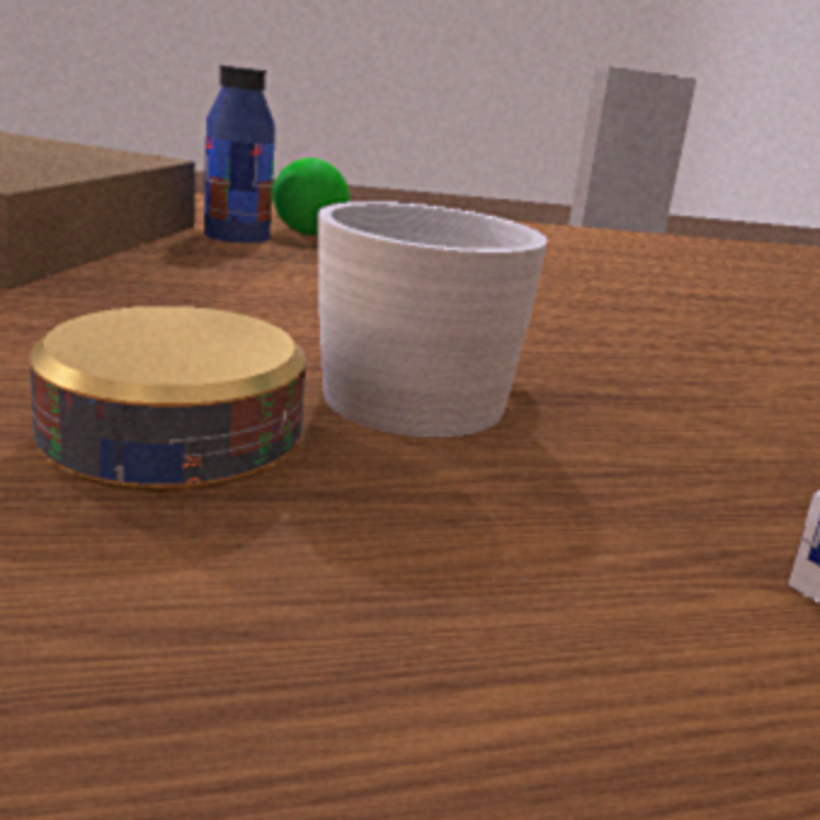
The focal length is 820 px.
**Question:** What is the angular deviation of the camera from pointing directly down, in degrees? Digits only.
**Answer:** 67

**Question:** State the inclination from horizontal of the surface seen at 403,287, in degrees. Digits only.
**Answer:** 86

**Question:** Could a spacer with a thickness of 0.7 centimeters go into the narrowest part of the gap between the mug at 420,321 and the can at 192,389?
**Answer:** Yes

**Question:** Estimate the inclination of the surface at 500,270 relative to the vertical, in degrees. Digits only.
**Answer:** 2

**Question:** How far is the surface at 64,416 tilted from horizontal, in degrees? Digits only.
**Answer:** 90

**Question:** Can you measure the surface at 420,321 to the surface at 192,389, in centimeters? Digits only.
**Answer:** 8.3

